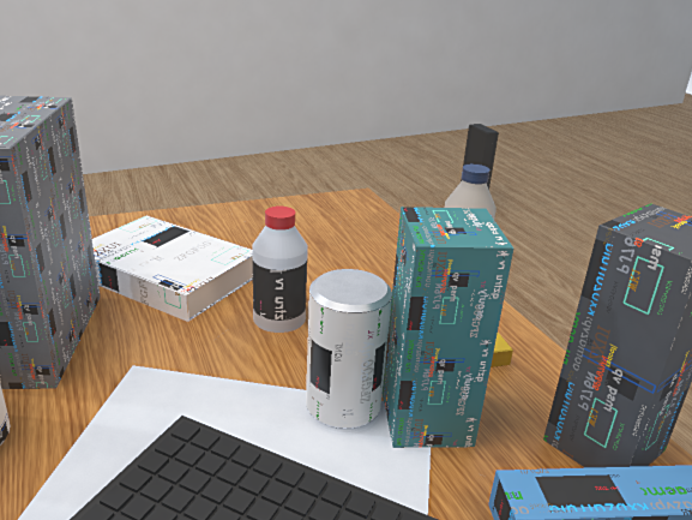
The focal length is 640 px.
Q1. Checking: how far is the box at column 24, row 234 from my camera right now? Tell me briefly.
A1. Around 49.4 centimetres.

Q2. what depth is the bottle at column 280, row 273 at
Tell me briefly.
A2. I'd say 63.0 centimetres.

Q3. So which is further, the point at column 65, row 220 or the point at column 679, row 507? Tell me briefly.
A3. The point at column 65, row 220 is further away.

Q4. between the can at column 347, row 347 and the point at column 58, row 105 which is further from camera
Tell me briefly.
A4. My answer is the point at column 58, row 105.

